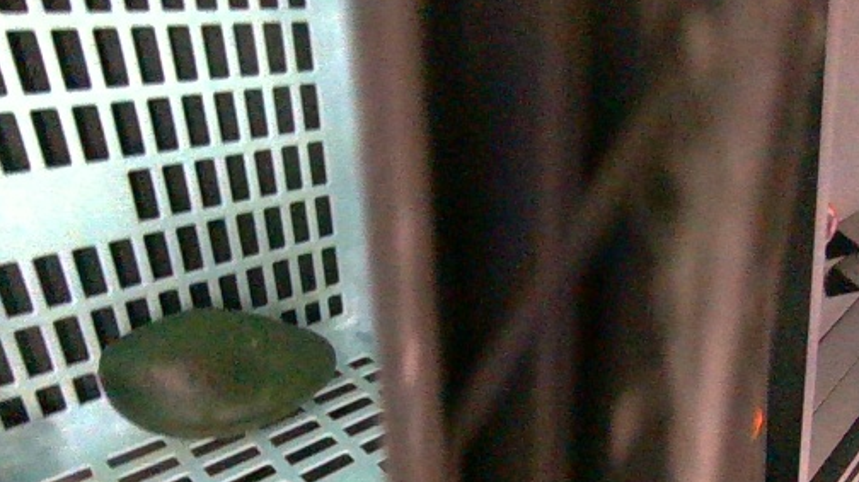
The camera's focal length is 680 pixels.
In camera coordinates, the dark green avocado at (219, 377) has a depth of 11.1 inches.
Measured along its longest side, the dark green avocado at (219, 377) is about 3.9 inches.
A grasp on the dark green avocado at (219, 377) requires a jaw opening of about 2.2 inches.
